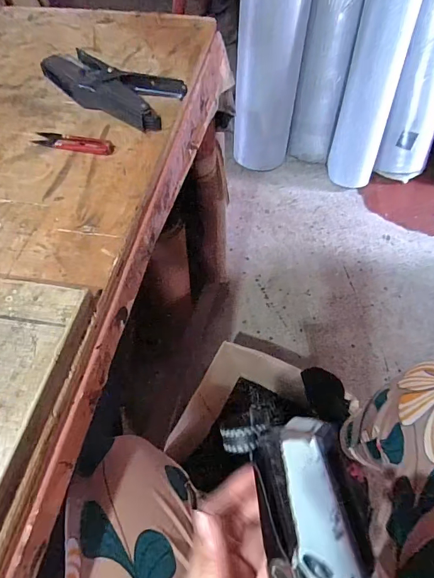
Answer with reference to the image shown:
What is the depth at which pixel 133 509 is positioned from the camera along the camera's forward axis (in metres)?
0.387

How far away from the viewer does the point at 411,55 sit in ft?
4.371

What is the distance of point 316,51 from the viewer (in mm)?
1386

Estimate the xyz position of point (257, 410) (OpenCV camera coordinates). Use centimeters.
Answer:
(10.5, 31.6, 100.7)

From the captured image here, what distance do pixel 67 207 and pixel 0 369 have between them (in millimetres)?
184

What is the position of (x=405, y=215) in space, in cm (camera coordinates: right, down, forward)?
(74.1, -28.8, 152.4)

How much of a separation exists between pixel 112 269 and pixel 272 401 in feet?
2.503

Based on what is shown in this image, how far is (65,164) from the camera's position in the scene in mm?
432

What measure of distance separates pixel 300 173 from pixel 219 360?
3.378 feet

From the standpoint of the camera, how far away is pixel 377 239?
4.703 feet

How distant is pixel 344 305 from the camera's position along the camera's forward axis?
1.263 meters

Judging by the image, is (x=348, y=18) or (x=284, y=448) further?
(x=348, y=18)

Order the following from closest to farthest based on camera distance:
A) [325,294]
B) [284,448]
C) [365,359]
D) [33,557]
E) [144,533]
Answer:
[284,448], [33,557], [144,533], [365,359], [325,294]

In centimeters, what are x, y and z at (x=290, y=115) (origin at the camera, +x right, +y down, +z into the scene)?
(29.1, -69.0, 153.7)

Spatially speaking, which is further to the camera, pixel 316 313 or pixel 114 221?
pixel 316 313

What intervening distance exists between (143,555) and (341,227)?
131.7 centimetres

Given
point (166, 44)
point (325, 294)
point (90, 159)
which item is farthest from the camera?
point (325, 294)

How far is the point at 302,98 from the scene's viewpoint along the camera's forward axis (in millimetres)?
1494

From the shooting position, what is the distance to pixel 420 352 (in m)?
1.165

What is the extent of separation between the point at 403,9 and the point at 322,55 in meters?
0.275

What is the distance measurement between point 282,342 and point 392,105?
978mm

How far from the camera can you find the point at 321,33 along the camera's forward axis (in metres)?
1.345

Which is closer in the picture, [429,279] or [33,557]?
[33,557]
